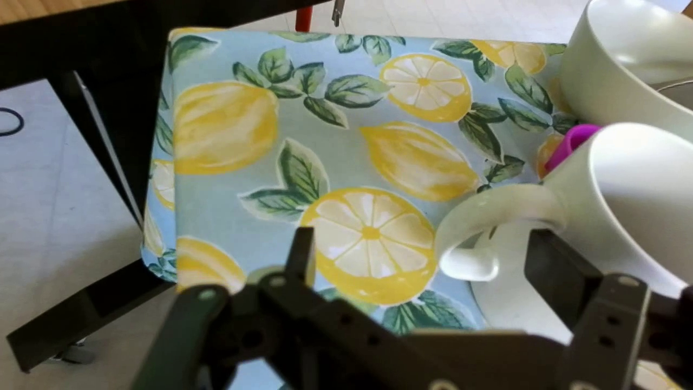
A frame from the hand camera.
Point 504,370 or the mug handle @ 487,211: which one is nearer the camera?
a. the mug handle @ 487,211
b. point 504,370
b.
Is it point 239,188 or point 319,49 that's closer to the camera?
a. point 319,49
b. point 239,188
b.
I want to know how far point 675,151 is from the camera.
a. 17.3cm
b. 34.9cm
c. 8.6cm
a.
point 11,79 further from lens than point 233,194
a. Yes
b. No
a.
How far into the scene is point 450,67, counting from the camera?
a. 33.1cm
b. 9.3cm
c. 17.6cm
a.
